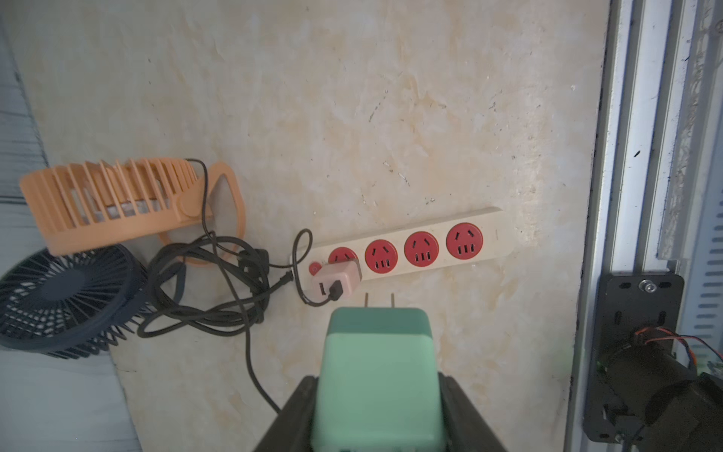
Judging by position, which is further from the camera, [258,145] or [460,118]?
[258,145]

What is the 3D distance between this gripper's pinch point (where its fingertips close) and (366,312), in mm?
24

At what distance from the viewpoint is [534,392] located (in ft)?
1.042

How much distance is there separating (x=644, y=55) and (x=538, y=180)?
0.413 ft

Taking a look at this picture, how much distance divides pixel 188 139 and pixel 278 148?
12.1 cm

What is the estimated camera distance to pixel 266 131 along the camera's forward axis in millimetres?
302

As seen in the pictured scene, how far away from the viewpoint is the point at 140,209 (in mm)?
222

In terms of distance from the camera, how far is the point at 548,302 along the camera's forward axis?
0.956 ft

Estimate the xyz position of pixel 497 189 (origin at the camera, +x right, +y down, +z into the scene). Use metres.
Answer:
(0.138, -0.051, 0.275)

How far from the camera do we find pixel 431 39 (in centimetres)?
25.4

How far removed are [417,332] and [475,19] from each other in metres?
0.290

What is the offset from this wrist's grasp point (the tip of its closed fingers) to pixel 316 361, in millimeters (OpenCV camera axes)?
(-76, 111, 265)

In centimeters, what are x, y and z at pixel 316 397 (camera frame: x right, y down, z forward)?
(-1.8, 4.8, 8.3)

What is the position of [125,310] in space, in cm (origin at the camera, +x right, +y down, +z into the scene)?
(-27.2, 7.3, 28.0)

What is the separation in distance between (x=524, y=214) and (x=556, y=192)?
3.6cm

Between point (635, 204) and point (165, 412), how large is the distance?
717 millimetres

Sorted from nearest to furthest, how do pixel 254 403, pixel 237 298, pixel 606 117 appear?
pixel 606 117
pixel 237 298
pixel 254 403

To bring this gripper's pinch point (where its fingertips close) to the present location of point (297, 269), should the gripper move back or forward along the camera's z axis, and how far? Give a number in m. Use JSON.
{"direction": "forward", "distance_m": 0.211}

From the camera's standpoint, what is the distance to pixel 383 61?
0.872 ft

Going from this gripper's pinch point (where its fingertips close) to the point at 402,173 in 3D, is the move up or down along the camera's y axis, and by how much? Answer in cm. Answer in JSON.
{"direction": "up", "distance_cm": 12.1}

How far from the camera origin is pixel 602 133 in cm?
25.0

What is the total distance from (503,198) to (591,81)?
0.123 meters

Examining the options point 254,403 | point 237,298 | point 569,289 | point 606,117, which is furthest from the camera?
point 254,403

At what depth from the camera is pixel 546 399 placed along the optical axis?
0.317 m

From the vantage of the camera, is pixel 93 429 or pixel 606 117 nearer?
pixel 606 117

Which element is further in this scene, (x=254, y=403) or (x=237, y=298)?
(x=254, y=403)

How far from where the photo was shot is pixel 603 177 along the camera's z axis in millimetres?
254
